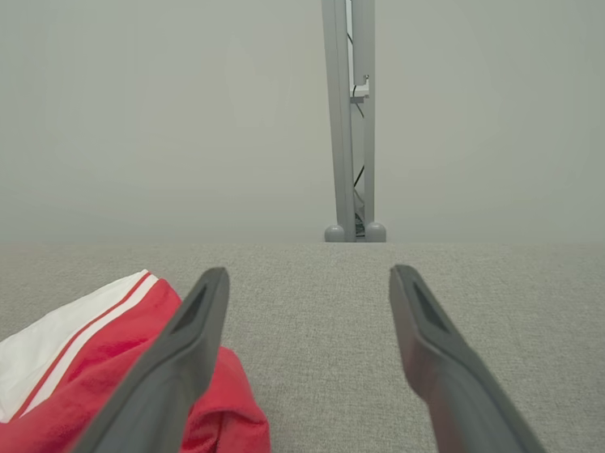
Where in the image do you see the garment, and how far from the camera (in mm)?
(53, 406), 188 mm

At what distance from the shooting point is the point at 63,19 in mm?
657

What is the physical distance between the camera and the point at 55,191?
812 mm

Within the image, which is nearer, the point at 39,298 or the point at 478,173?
the point at 39,298

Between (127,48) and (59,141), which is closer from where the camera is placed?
(127,48)

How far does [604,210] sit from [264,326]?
2.169 feet

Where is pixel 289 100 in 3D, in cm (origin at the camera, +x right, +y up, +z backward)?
(-2.2, 20.9, -67.4)

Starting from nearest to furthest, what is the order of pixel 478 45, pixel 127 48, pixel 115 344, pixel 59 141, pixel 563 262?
1. pixel 115 344
2. pixel 563 262
3. pixel 478 45
4. pixel 127 48
5. pixel 59 141

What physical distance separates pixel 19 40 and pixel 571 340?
88.3cm

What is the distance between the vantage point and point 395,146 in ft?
2.256

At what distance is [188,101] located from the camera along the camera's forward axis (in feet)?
2.282

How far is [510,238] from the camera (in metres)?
0.729

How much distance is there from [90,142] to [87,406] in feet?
2.257

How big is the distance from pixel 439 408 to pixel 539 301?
0.315 meters

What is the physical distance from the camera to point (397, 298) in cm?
9.7

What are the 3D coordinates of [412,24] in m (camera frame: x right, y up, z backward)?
(0.162, 0.298, -0.597)

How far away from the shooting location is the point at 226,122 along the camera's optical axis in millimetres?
704

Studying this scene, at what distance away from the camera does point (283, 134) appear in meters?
0.702
